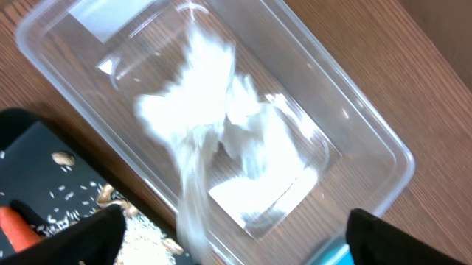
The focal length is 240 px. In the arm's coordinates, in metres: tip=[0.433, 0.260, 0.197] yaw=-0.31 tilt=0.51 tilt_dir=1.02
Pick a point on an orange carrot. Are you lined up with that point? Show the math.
Orange carrot: pixel (13, 228)
Going straight down, the gripper lands at: (214, 166)
Error right in the picture ≈ -0.218 m
Error up in the picture ≈ -0.067 m
Picture right, in the arm's axes = (cos(yaw), sin(yaw)) = (cos(-0.31), sin(-0.31)) = (0.952, -0.305)
Picture up, in the arm's axes = (-sin(yaw), cos(yaw)) = (0.305, 0.952)
Move = error right × picture right + error up × picture up = -0.218 × (0.952, -0.305) + (-0.067) × (0.305, 0.952) = (-0.228, 0.003) m
New position = tip + move = (0.433, 0.260) + (-0.228, 0.003) = (0.205, 0.263) m
Distance to move = √((-0.228)² + 0.003²) = 0.228 m
Lined up (within 0.02 m)? 0.228 ≥ 0.02, so no
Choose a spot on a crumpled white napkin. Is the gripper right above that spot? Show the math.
Crumpled white napkin: pixel (199, 110)
Going straight down, the gripper lands at: (214, 166)
Error right in the picture ≈ -0.019 m
Error up in the picture ≈ 0.069 m
Picture right, in the arm's axes = (cos(yaw), sin(yaw)) = (cos(-0.31), sin(-0.31)) = (0.952, -0.305)
Picture up, in the arm's axes = (-sin(yaw), cos(yaw)) = (0.305, 0.952)
Move = error right × picture right + error up × picture up = -0.019 × (0.952, -0.305) + 0.069 × (0.305, 0.952) = (0.003, 0.071) m
New position = tip + move = (0.433, 0.260) + (0.003, 0.071) = (0.436, 0.331) m
Distance to move = √(0.003² + 0.071²) = 0.071 m
Lined up (within 0.02 m)? 0.071 ≥ 0.02, so no
